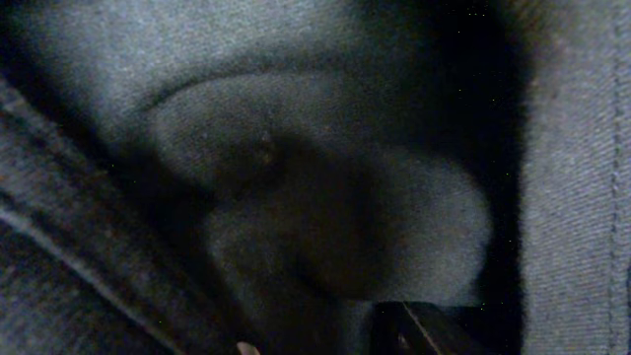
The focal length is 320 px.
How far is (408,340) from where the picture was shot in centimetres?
7.2

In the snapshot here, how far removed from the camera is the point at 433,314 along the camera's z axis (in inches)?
2.65

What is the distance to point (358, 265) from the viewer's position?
8.6 centimetres

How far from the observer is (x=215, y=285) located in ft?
0.290

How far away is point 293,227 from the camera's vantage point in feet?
0.283

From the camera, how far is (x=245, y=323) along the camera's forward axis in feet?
0.291

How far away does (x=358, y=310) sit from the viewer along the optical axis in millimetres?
90

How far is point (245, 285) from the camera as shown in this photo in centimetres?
8.9
